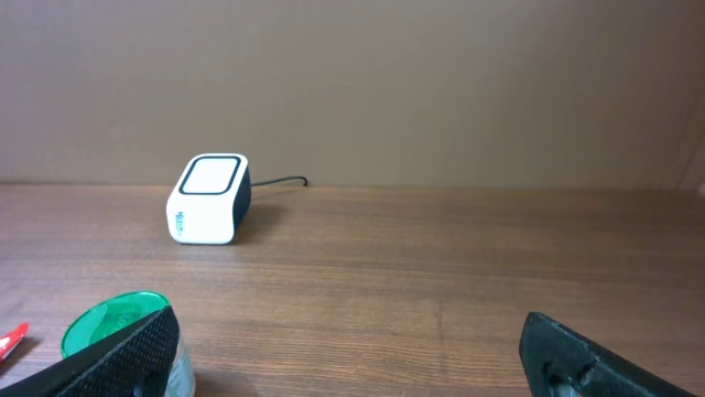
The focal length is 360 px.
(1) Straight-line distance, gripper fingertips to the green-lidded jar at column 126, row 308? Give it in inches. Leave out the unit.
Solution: 8.9
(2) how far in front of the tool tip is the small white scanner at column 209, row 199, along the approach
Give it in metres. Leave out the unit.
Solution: 0.349
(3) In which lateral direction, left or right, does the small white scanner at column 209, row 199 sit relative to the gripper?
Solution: left
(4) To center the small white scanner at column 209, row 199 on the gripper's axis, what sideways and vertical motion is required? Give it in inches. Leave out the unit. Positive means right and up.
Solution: [-7.3, -4.9]
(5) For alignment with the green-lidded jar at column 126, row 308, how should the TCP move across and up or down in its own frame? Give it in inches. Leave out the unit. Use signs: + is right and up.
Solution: [-6.2, -4.1]
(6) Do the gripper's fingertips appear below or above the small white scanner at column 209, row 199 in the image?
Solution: below
